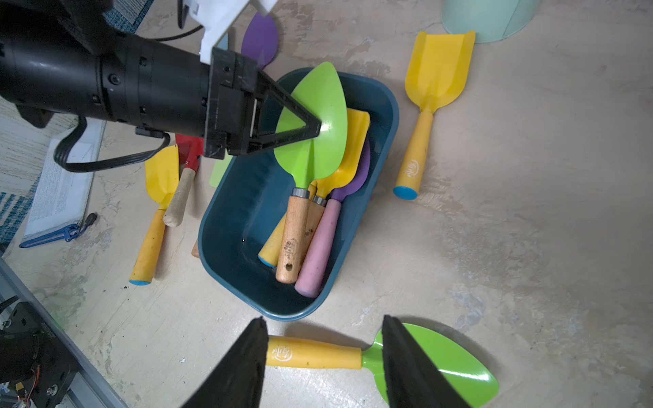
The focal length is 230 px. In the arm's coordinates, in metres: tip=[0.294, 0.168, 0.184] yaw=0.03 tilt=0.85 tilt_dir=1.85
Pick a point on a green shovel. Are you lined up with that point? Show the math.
Green shovel: at (317, 103)
Where the gripper would land if lowered vertically: (365, 308)
Error right in the picture ≈ -0.026 m
Error up in the picture ≈ 0.177 m
Picture right, in the arm's axes = (cos(yaw), sin(yaw)) = (cos(0.03), sin(0.03)) = (1.000, 0.030)
Picture up, in the arm's axes = (-sin(yaw), cos(yaw)) = (-0.030, 1.000)
Move = error right × picture right + error up × picture up = -0.026 × (1.000, 0.030) + 0.177 × (-0.030, 1.000) = (-0.031, 0.176) m
Goal = tip + move = (0.294, 0.168) + (-0.031, 0.176) = (0.263, 0.344) m
Length of the move = √((-0.031)² + 0.176²) = 0.179 m
Lined up (within 0.02 m)? 0.179 ≥ 0.02, so no
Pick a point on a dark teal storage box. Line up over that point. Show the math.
Dark teal storage box: at (227, 225)
Where the gripper would land if lowered vertically: (365, 308)
Error right in the picture ≈ -0.159 m
Error up in the picture ≈ 0.087 m
Picture right, in the arm's axes = (cos(yaw), sin(yaw)) = (cos(0.03), sin(0.03)) = (1.000, 0.030)
Picture up, in the arm's axes = (-sin(yaw), cos(yaw)) = (-0.030, 1.000)
Move = error right × picture right + error up × picture up = -0.159 × (1.000, 0.030) + 0.087 × (-0.030, 1.000) = (-0.162, 0.082) m
Goal = tip + move = (0.294, 0.168) + (-0.162, 0.082) = (0.132, 0.250) m
Length of the move = √((-0.162)² + 0.082²) = 0.182 m
Already lined up (within 0.02 m)? 0.182 ≥ 0.02, so no
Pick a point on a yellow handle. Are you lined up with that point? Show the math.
Yellow handle: at (317, 353)
Where the gripper would land if lowered vertically: (365, 308)
Error right in the picture ≈ -0.048 m
Error up in the picture ≈ -0.039 m
Picture right, in the arm's axes = (cos(yaw), sin(yaw)) = (cos(0.03), sin(0.03)) = (1.000, 0.030)
Picture up, in the arm's axes = (-sin(yaw), cos(yaw)) = (-0.030, 1.000)
Move = error right × picture right + error up × picture up = -0.048 × (1.000, 0.030) + (-0.039) × (-0.030, 1.000) = (-0.047, -0.040) m
Goal = tip + move = (0.294, 0.168) + (-0.047, -0.040) = (0.247, 0.128) m
Length of the move = √((-0.047)² + (-0.040)²) = 0.062 m
Lined up (within 0.02 m)? 0.062 ≥ 0.02, so no
